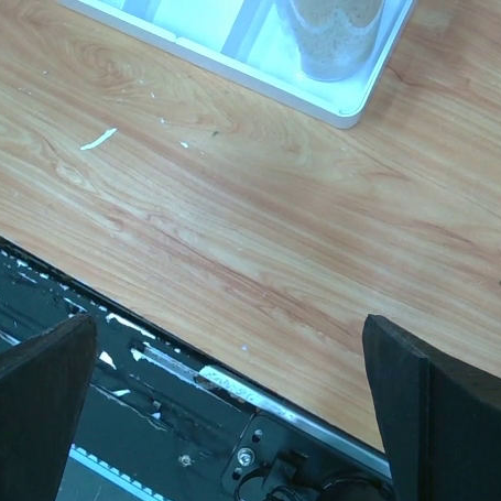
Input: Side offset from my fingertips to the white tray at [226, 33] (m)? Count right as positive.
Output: -0.010
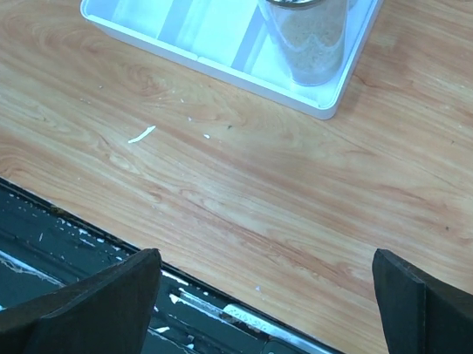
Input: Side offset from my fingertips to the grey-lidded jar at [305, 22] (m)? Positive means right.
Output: 0.022
